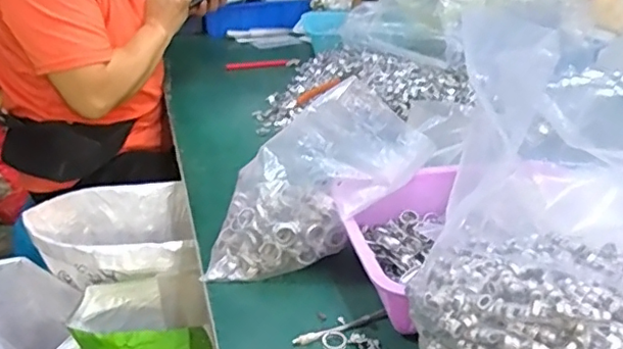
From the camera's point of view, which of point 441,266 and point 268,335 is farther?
point 268,335

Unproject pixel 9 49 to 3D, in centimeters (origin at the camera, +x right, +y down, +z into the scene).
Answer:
(-48.2, -19.9, 91.3)

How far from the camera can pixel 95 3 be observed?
0.916 m

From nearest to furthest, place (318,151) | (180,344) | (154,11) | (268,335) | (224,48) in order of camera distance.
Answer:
1. (268,335)
2. (318,151)
3. (180,344)
4. (154,11)
5. (224,48)

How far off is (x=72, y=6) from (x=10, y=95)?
0.213 metres

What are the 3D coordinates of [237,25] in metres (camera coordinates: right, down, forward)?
(-0.191, -0.385, 1.471)

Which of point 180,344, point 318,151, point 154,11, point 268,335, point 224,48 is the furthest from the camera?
point 224,48

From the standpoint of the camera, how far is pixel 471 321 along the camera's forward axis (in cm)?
36.6

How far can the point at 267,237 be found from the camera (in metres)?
0.601

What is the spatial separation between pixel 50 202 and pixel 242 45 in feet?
2.297

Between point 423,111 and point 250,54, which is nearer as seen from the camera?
point 423,111

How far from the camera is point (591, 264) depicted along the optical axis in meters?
0.388

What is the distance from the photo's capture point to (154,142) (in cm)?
113.9

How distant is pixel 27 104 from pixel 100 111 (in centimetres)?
17.9

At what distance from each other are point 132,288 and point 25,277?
0.257m

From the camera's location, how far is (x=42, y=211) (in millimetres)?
875

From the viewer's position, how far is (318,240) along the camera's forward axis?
61.1 centimetres

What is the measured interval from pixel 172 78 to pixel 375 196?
0.736m

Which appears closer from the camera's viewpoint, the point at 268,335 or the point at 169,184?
the point at 268,335

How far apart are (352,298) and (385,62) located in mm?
624

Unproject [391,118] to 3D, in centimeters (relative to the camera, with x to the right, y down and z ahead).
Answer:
(8.4, -5.8, 59.5)

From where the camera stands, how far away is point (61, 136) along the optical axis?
997 mm

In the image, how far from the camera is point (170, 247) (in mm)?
778
